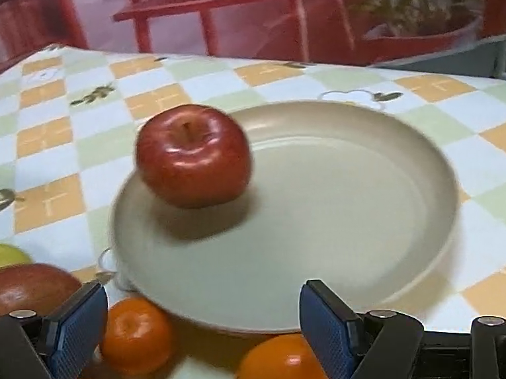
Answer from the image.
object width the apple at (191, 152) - 67 mm
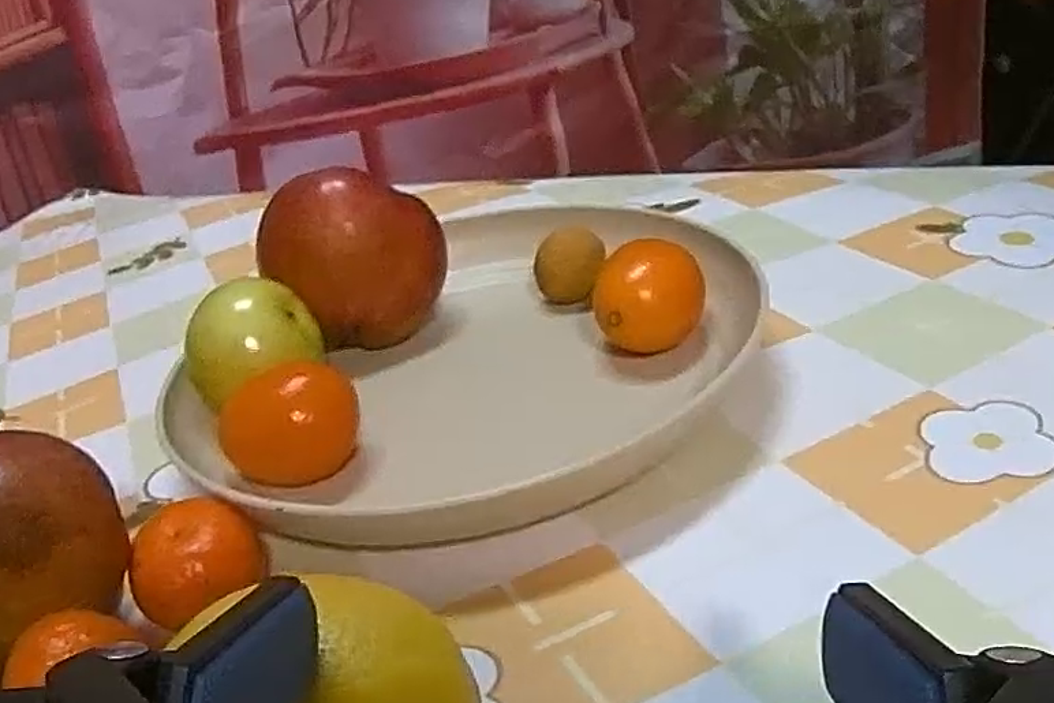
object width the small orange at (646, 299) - 36 mm
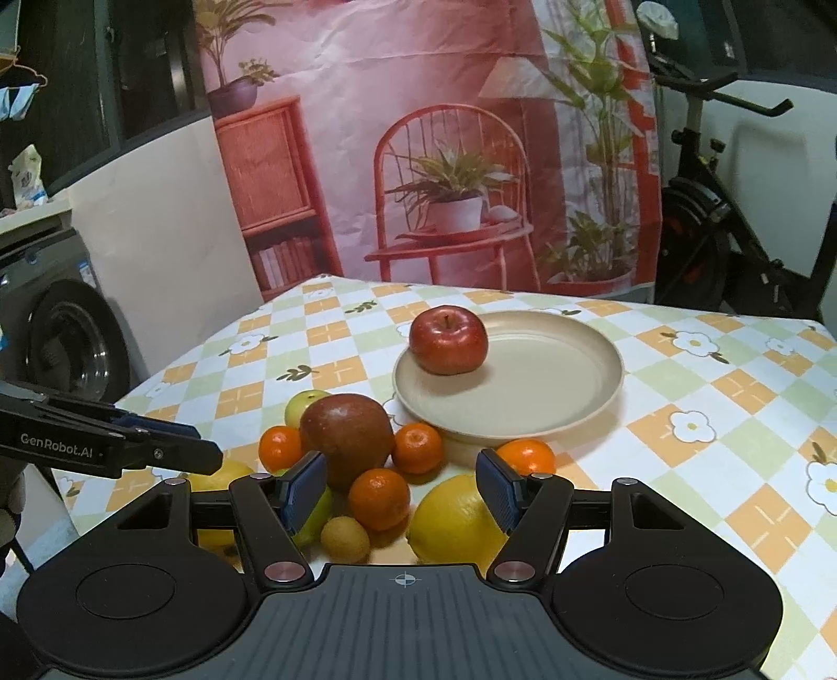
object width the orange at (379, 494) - 37 mm
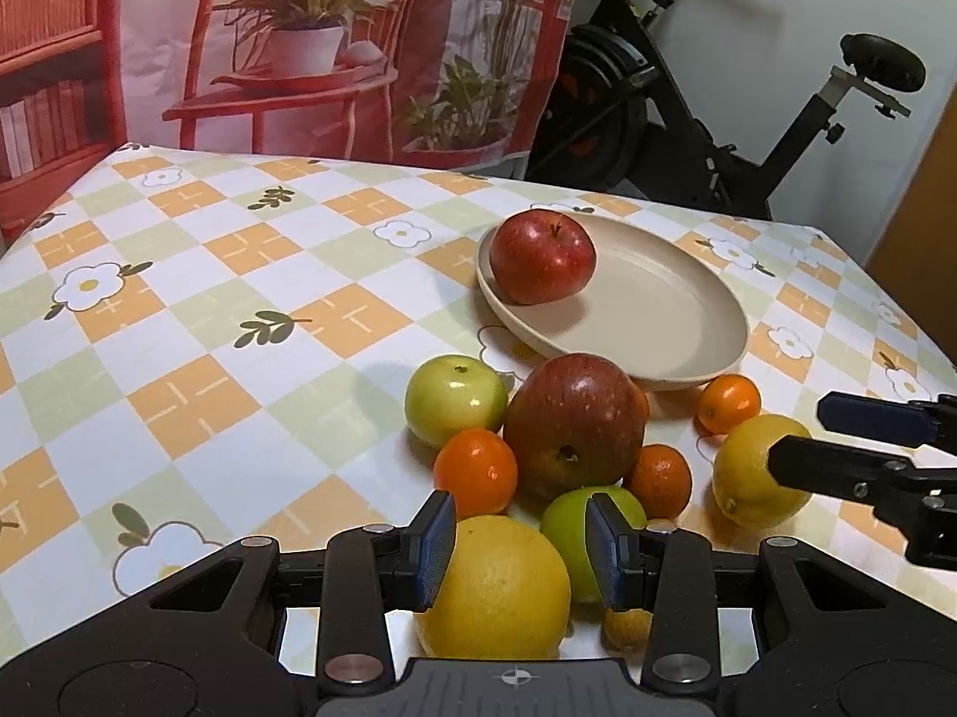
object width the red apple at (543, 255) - 68 mm
